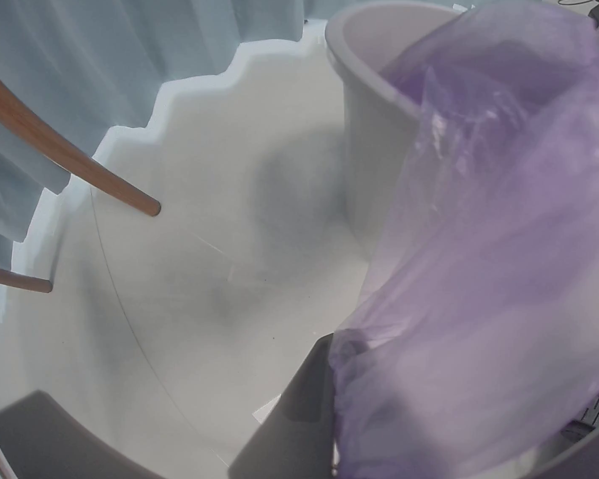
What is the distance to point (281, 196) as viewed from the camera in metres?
0.33

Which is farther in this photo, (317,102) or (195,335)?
(317,102)

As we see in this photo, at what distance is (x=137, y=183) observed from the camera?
36.9 centimetres

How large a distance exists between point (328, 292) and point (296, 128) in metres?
0.28

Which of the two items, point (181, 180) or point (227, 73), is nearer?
point (181, 180)

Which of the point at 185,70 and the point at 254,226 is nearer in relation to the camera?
the point at 254,226

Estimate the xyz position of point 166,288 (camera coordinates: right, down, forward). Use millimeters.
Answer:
(-204, 75, 312)

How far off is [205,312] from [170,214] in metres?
0.17

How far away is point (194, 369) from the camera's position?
27.8cm

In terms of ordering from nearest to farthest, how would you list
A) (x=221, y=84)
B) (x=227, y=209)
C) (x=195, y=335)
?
1. (x=195, y=335)
2. (x=227, y=209)
3. (x=221, y=84)

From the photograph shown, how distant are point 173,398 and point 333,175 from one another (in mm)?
422

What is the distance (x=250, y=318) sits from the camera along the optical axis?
29.2cm

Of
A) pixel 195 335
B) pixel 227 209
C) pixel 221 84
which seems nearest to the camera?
pixel 195 335

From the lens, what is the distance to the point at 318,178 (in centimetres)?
33.7

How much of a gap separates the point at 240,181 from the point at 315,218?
0.14 metres

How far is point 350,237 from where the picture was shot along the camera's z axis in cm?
30.8

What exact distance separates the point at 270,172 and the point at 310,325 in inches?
9.37

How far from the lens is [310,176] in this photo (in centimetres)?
33.9

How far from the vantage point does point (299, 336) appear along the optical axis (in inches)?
11.04

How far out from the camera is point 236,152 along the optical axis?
36.4 cm

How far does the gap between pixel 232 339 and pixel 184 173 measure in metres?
0.28

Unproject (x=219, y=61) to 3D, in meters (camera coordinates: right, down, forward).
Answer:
(-0.184, -0.367, 0.370)

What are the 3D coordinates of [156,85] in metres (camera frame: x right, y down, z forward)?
(-0.334, -0.329, 0.381)
